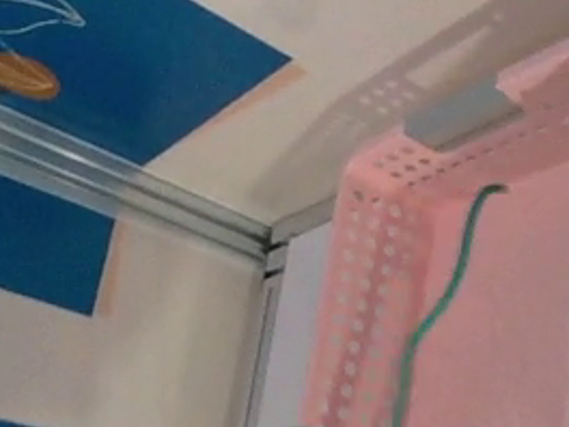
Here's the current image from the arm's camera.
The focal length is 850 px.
Question: What margin of depth does the surface at (302, 158) have over the surface at (522, 367)?
Answer: Compared with the surface at (522, 367), the surface at (302, 158) is farther from the lens by 257 millimeters.

Question: What margin of depth does the surface at (164, 425) have over the surface at (509, 188)?
Answer: Compared with the surface at (509, 188), the surface at (164, 425) is farther from the lens by 236 millimeters.

Question: What margin of depth does the surface at (354, 87) have over the surface at (520, 236)?
Answer: Compared with the surface at (520, 236), the surface at (354, 87) is farther from the lens by 106 millimeters.

Question: Find the real distance, not the image one, between the surface at (279, 52) and the surface at (509, 188).
Answer: distance from the surface at (279, 52) to the surface at (509, 188) is roughly 186 millimeters

Question: How far apart, point to point, are the surface at (164, 425) and the surface at (522, 367)?
Answer: As the crow flies, the surface at (164, 425) to the surface at (522, 367) is 412 millimeters.

